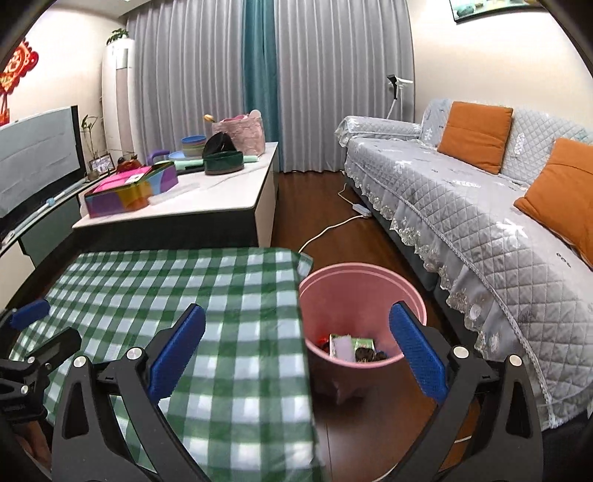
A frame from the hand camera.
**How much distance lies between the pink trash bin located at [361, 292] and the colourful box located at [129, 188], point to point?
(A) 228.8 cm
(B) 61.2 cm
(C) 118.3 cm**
B

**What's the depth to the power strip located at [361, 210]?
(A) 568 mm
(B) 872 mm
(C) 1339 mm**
C

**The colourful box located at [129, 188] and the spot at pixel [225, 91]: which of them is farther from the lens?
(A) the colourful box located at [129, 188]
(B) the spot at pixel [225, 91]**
B

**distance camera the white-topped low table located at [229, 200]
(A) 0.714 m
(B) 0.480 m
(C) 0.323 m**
B

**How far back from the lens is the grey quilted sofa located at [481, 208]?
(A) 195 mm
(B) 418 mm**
B

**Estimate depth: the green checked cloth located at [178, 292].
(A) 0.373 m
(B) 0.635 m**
A

